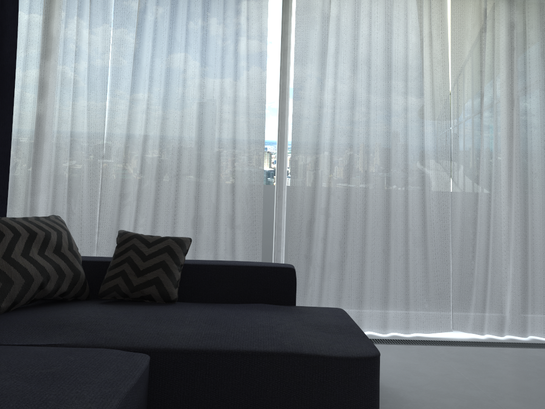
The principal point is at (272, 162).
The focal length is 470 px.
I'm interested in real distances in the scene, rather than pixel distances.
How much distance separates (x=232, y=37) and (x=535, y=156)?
7.56ft

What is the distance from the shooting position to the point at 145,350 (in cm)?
169

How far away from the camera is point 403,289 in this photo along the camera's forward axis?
317 centimetres

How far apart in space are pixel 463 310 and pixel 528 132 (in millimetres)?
1313

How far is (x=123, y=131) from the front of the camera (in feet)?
10.8

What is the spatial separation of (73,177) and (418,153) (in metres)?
2.36

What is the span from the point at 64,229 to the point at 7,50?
4.97 ft

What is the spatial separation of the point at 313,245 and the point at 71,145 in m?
1.78

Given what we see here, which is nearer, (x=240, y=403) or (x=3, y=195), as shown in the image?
(x=240, y=403)

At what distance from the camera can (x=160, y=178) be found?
3202 mm

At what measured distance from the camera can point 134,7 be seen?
3368mm

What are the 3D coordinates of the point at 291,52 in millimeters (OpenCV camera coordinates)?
(142, -821, 3524)

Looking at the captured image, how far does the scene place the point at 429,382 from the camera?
2293 mm

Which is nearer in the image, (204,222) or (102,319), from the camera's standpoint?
(102,319)

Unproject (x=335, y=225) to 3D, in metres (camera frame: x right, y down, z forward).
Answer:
(0.43, 0.43, 3.23)

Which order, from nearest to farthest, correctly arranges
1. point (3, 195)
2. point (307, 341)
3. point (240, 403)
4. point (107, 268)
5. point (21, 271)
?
point (240, 403) < point (307, 341) < point (21, 271) < point (107, 268) < point (3, 195)

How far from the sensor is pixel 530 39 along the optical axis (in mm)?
3412

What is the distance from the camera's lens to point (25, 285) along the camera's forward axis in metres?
2.11

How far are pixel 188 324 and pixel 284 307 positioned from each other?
592 millimetres

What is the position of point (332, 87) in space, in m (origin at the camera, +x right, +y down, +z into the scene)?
(0.42, -0.52, 3.28)

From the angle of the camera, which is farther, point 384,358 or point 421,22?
point 421,22

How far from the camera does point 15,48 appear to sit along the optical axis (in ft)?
10.6

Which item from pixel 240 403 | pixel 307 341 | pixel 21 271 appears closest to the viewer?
pixel 240 403
